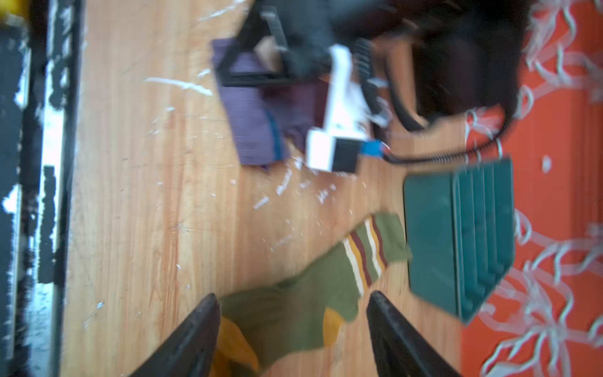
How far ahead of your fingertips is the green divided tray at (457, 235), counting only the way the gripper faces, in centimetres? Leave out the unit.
18.2

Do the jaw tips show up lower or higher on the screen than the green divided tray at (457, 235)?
lower

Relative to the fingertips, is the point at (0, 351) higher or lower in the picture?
lower

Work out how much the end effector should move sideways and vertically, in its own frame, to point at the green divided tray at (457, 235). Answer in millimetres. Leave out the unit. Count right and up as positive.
245, -119

